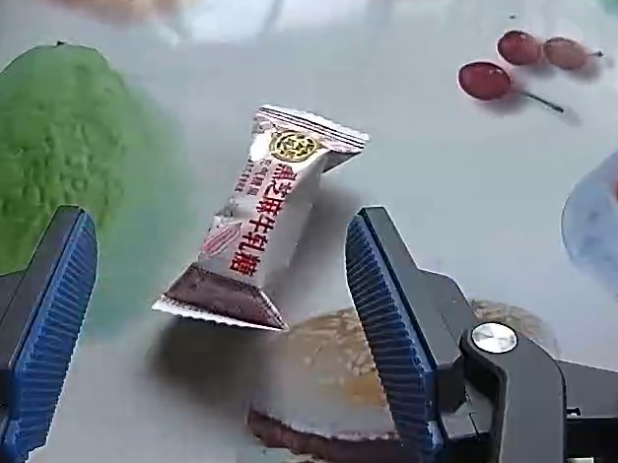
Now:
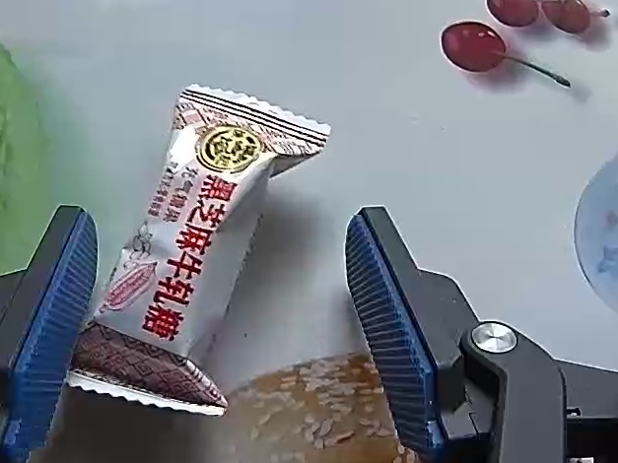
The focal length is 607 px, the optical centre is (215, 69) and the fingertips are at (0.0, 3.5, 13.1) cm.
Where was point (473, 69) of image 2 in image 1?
[483, 98]
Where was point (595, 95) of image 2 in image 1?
[585, 119]
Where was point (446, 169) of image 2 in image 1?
[458, 173]
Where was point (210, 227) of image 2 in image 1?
[281, 198]
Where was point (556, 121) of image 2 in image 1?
[550, 140]
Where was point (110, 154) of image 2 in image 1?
[204, 151]
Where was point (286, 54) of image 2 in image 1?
[336, 83]
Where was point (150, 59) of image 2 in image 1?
[232, 83]
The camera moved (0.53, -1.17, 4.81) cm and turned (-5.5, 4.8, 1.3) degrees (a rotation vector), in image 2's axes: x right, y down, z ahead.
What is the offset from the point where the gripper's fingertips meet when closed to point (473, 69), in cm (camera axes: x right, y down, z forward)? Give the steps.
Same point in image 1: (483, 98)
Lens distortion: too large to triangulate
Depth ≈ 16.0 cm
Right of the camera ≈ 7.3 cm
Down from the camera ≈ 0.0 cm
Offset = (right, down, depth) - fingertips = (7.3, 0.0, 16.0) - (0.0, 3.5, 13.1) = (7.3, -3.5, 2.9) cm
Between the fingers? no
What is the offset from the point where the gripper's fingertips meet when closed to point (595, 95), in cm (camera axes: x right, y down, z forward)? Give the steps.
Same point in image 1: (585, 119)
Lens distortion: large, but it mostly cancels out here
Without the rotation = (585, 119) rotated by (5.5, -4.8, -1.3) degrees = (518, 52)
Shift in x = 518 - 595 = -77 px
Pixels from centre = 518 - 215 = 303 px
Depth = (focal length · move right - pixels from centre · move ahead) / shift = (607 · 0.53 - 303 · 4.81) / (-77) = (321.71 - 1457.43) / (-77) = -1135.72 / (-77) = 14.7 cm
Right of the camera ≈ 10.7 cm
Down from the camera ≈ 0.7 cm
Offset = (right, down, depth) - fingertips = (10.7, 0.7, 14.7) - (0.0, 3.5, 13.1) = (10.7, -2.8, 1.6) cm
Between the fingers? no
